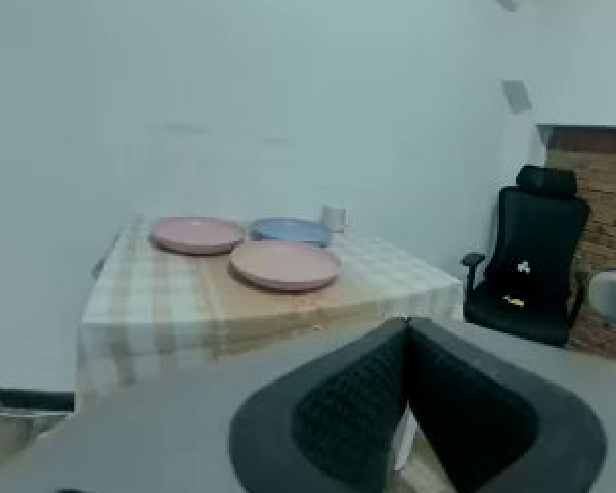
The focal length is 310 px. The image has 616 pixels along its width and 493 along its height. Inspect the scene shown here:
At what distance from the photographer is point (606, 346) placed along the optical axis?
129.2 centimetres

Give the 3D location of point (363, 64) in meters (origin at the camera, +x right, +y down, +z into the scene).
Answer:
(0.191, -0.717, 1.071)

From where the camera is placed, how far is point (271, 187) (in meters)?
1.116

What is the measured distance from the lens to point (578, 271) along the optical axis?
1372mm

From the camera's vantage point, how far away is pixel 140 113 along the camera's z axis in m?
0.884

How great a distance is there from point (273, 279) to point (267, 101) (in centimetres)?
66.4

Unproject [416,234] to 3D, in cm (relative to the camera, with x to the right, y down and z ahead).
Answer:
(52.4, -4.8, 145.5)

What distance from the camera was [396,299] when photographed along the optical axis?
68.0cm

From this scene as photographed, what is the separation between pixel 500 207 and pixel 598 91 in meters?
0.895

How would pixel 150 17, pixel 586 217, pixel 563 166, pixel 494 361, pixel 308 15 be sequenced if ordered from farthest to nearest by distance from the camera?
pixel 563 166, pixel 586 217, pixel 308 15, pixel 150 17, pixel 494 361

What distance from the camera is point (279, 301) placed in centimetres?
61.4

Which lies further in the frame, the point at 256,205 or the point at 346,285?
the point at 256,205

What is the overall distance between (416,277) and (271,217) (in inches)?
22.84

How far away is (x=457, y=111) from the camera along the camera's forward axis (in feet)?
4.364

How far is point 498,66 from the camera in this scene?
1353mm

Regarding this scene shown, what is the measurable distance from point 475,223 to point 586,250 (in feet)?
2.311

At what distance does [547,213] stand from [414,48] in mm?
1156

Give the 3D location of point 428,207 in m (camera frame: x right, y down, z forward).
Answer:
(0.589, -0.180, 1.437)

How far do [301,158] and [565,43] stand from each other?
1.705m

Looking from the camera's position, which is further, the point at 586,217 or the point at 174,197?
the point at 586,217

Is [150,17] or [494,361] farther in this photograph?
[150,17]

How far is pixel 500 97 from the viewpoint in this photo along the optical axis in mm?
1432

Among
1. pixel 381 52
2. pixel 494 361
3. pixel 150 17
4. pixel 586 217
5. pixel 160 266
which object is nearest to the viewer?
pixel 494 361
